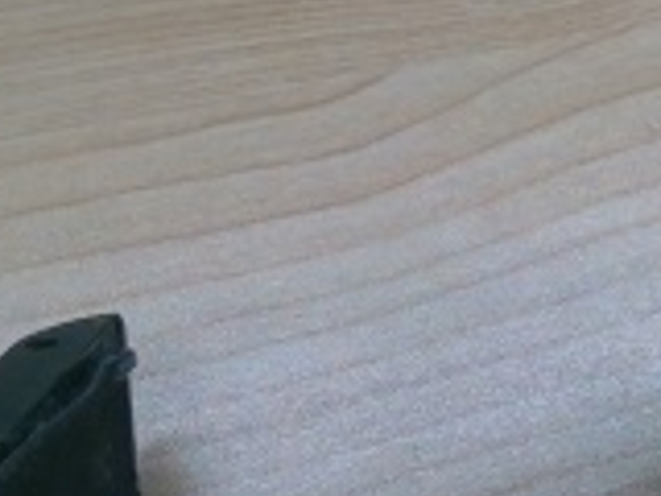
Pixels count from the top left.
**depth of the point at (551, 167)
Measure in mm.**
about 135 millimeters

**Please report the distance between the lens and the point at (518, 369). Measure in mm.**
about 117 millimeters

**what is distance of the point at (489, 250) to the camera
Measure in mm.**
about 127 millimeters

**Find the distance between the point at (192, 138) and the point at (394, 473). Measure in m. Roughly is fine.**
about 0.06 meters

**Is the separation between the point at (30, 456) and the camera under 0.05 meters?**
no

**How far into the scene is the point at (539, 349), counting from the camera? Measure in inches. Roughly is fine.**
about 5 inches

